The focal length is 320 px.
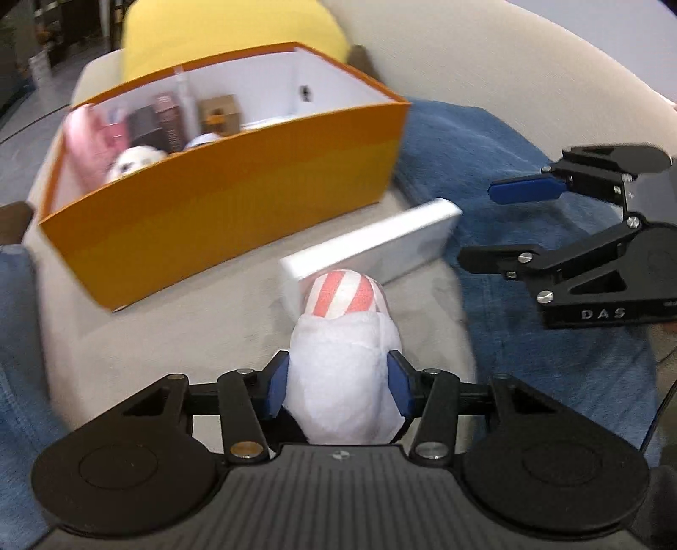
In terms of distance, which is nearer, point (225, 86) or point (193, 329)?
point (193, 329)

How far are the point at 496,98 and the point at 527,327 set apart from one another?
1.002 ft

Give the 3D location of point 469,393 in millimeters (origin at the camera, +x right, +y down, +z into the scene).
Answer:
(41, 36, 91)

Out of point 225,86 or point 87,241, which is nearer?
point 87,241

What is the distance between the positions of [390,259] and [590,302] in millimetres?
151

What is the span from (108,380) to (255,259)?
16.5 centimetres

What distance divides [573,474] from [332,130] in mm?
228

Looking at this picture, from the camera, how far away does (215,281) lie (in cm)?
25.0

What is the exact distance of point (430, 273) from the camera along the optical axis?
276mm

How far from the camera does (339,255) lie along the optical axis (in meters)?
0.201

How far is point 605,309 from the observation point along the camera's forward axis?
0.096 metres

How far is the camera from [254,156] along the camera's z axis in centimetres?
19.1

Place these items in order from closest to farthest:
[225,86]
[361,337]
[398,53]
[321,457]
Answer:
1. [321,457]
2. [361,337]
3. [225,86]
4. [398,53]

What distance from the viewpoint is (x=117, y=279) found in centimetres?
19.9

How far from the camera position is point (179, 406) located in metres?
0.073

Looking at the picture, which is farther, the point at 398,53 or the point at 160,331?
the point at 398,53

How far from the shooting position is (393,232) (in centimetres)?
21.7

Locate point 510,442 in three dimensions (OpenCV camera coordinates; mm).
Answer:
(38, 36, 57)

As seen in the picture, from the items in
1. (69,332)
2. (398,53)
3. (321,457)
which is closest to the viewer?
(321,457)

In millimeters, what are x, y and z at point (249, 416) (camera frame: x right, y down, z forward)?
(-23, 34, 73)

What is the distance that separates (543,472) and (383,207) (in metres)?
0.296

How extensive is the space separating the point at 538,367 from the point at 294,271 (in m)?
0.169

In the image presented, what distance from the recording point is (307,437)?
0.401 feet
